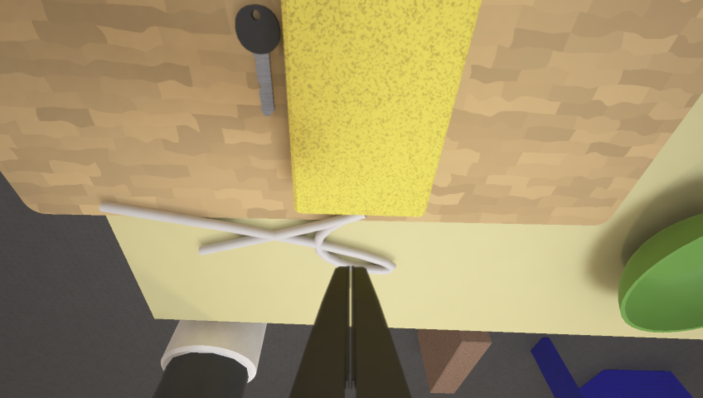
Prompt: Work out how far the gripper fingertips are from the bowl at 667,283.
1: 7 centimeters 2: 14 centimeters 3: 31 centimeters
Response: 3

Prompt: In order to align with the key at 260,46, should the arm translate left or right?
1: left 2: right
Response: 1

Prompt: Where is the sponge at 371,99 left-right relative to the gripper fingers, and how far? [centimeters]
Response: 1 centimeter right.

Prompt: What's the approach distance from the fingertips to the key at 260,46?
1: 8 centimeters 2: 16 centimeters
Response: 1

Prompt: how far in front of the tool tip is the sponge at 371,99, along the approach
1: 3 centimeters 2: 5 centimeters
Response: 2

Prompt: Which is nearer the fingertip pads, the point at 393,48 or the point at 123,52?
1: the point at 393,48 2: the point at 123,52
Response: 1

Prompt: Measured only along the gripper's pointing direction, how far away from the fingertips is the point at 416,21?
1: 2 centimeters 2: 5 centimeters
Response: 2

